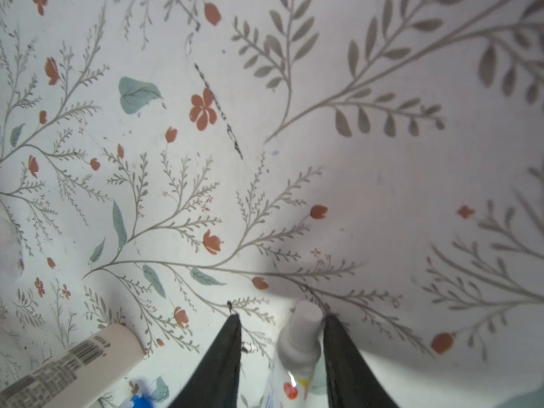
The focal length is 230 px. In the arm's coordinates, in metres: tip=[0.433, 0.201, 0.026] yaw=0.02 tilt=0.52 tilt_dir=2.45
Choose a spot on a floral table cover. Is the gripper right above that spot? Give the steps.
Floral table cover: at (383, 177)
Spot straight below the gripper: (288, 323)
Gap right in the picture ≈ 0.034 m
Gap up in the picture ≈ 0.060 m
Picture right, in the arm's axes = (cos(yaw), sin(yaw)) = (cos(0.02), sin(0.02)) = (1.000, 0.020)
Picture up, in the arm's axes = (-sin(yaw), cos(yaw)) = (-0.020, 1.000)
Move = gap right * picture right + gap up * picture up = 0.034 * (1.000, 0.020) + 0.060 * (-0.020, 1.000) = (0.033, 0.061) m
Target = tip + move = (0.433, 0.201) + (0.033, 0.061) = (0.466, 0.262) m
Length of the move = sqrt(0.033^2 + 0.061^2) = 0.069 m
Lined up (within 0.02 m)? 0.069 >= 0.02, so no
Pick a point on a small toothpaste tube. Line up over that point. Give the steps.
Small toothpaste tube: at (300, 341)
Spot straight below the gripper: (288, 323)
Gap right in the picture ≈ 0.006 m
Gap up in the picture ≈ -0.005 m
Picture right, in the arm's axes = (cos(yaw), sin(yaw)) = (cos(0.02), sin(0.02)) = (1.000, 0.020)
Picture up, in the arm's axes = (-sin(yaw), cos(yaw)) = (-0.020, 1.000)
Move = gap right * picture right + gap up * picture up = 0.006 * (1.000, 0.020) + (-0.005) * (-0.020, 1.000) = (0.006, -0.005) m
Target = tip + move = (0.433, 0.201) + (0.006, -0.005) = (0.439, 0.196) m
Length of the move = sqrt(0.006^2 + (-0.005)^2) = 0.008 m
Lined up to begin with (within 0.02 m)? 0.008 < 0.02, so yes
